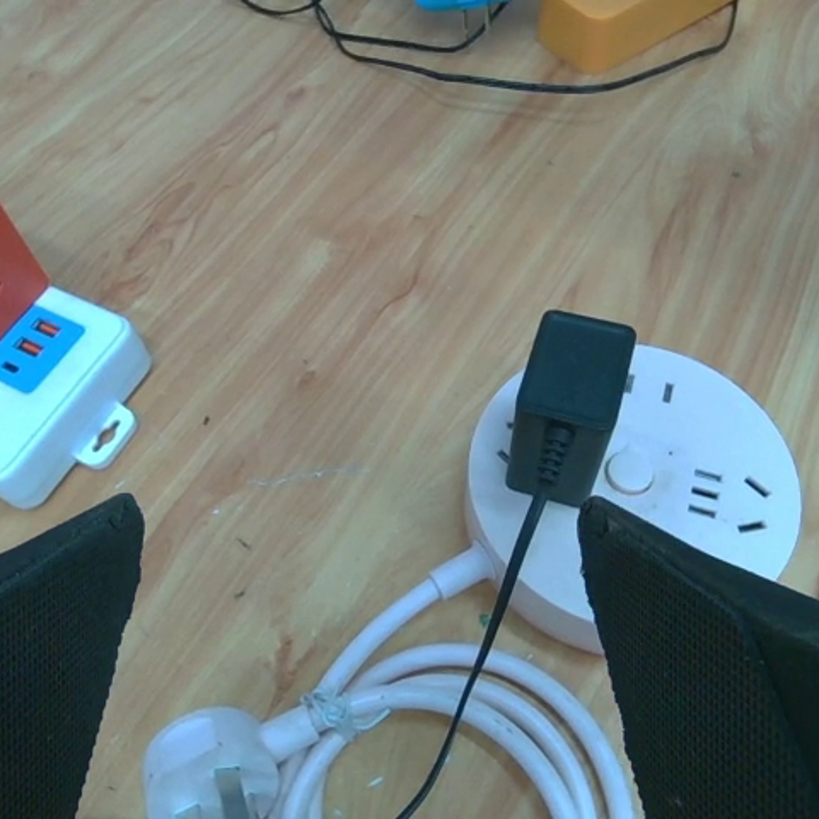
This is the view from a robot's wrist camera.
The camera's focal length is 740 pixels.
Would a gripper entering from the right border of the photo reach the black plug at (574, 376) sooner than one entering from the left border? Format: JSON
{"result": "yes"}

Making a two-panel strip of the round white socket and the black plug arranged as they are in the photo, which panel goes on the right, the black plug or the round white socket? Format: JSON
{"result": "the round white socket"}

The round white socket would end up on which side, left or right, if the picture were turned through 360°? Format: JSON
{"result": "right"}

